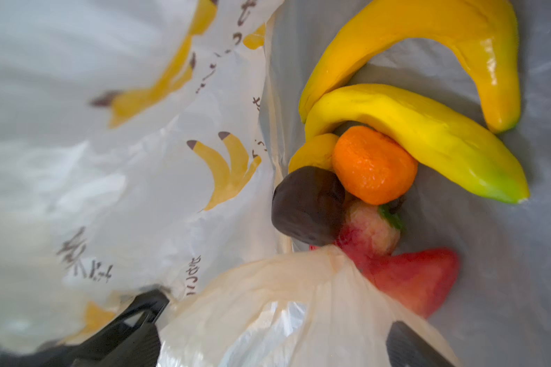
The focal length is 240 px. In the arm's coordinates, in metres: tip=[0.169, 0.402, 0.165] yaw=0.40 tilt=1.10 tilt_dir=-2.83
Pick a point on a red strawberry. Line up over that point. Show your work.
Red strawberry: at (417, 275)
Going straight down, the gripper lands at: (470, 245)
Gap right in the image ~ -0.009 m
Gap up in the image ~ -0.017 m
Image right, in the arm's axes = (cos(yaw), sin(yaw)) = (cos(0.40), sin(0.40)) = (0.921, 0.389)
Image up, in the arm's axes = (-sin(yaw), cos(yaw)) = (-0.389, 0.921)
Move = gap right * image right + gap up * image up = -0.009 * (0.921, 0.389) + (-0.017) * (-0.389, 0.921) = (-0.002, -0.019) m
New position = tip + move = (0.169, 0.402) + (-0.002, -0.019) = (0.167, 0.383) m
Length of the move = sqrt((-0.002)**2 + (-0.019)**2) = 0.019 m
Lined up to begin with (within 0.02 m)? 0.019 < 0.02, so yes
